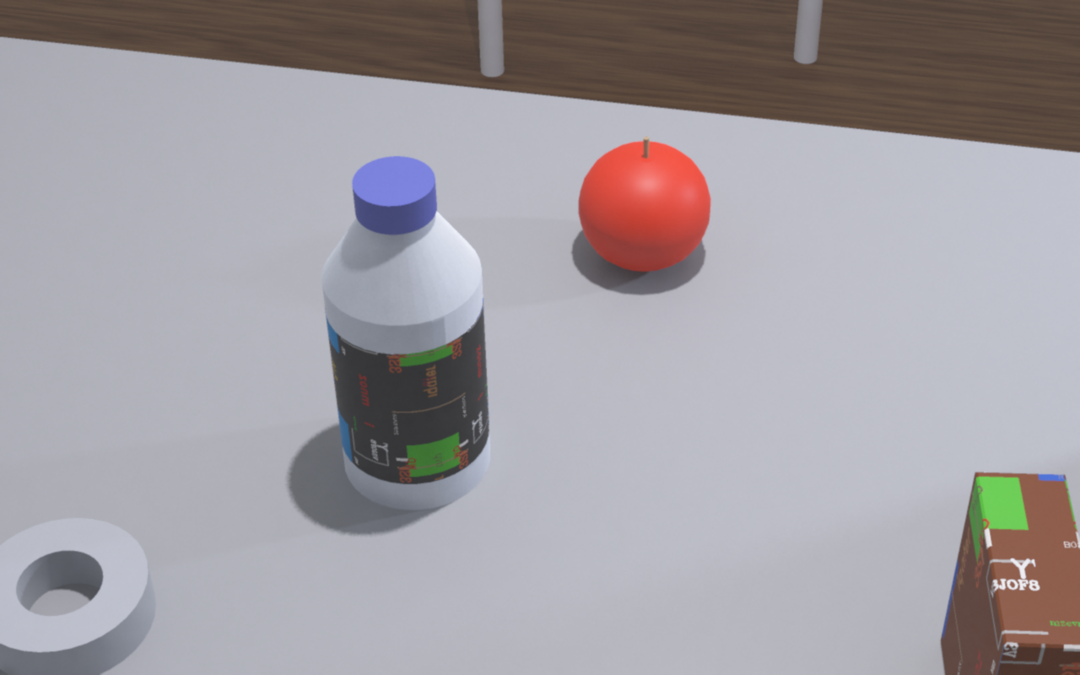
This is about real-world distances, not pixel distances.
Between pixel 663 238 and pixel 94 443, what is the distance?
0.260 meters

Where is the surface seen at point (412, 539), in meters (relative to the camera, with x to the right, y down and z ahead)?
(-0.050, 0.080, 0.715)

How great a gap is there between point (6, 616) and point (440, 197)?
312 mm

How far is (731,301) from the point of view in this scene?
2.689ft

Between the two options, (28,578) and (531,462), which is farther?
(531,462)

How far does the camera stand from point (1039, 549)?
1.922 ft

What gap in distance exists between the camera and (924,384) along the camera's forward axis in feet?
2.550

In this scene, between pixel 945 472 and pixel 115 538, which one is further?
pixel 945 472

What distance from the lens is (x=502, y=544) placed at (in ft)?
2.338

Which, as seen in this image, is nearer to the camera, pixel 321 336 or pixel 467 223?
pixel 321 336

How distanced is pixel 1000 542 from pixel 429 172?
0.238m

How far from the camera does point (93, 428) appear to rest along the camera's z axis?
0.765 meters

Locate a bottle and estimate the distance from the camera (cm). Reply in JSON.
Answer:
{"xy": [407, 342], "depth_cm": 66.8}

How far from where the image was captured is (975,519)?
0.610 m

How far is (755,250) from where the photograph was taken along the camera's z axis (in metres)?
0.847

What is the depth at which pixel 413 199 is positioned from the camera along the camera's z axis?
647mm

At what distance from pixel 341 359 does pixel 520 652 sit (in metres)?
0.129

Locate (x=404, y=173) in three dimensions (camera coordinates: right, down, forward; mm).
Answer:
(-49, -59, 659)
